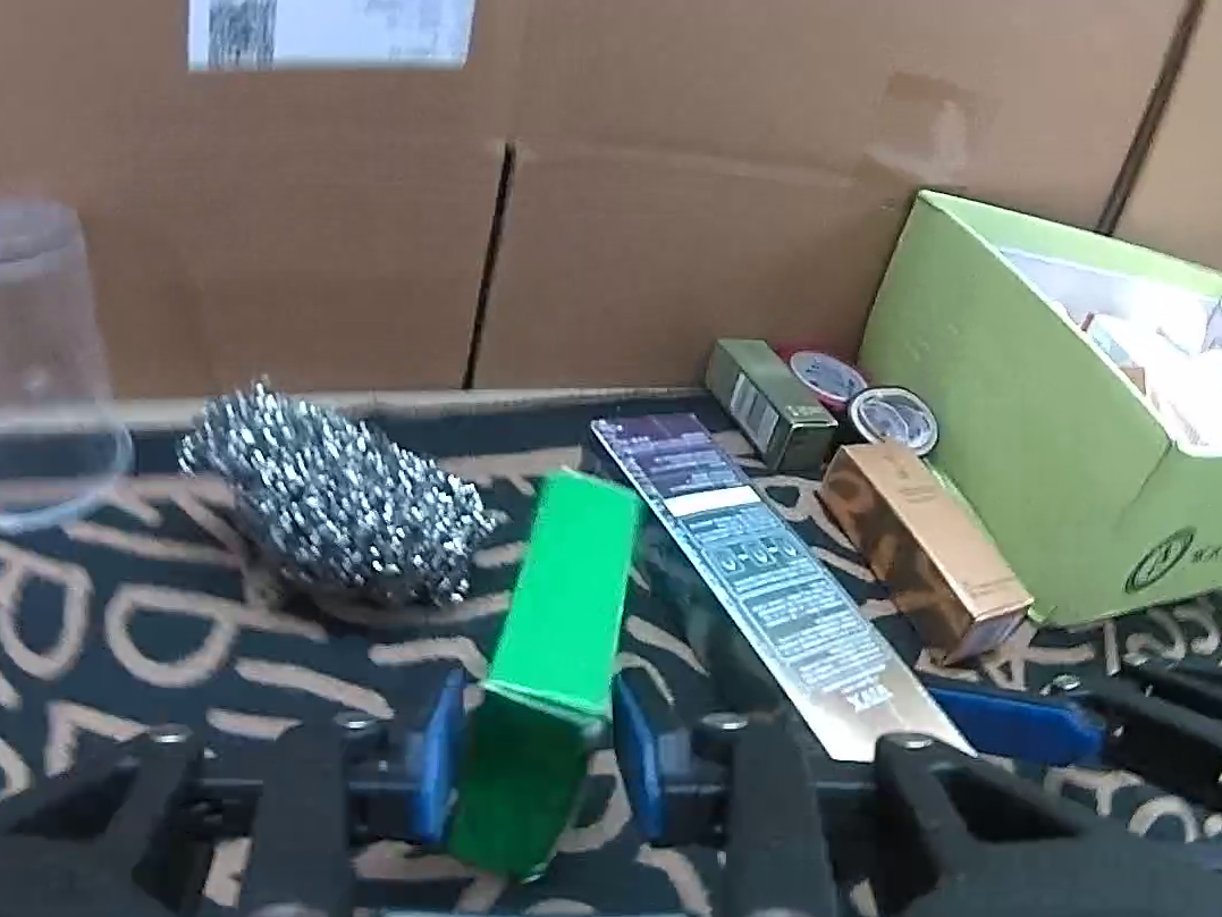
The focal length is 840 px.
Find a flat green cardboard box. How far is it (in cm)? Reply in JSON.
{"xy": [559, 617], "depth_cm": 13.3}
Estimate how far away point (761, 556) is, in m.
0.22
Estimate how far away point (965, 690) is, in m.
0.19
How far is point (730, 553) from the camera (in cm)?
21.8
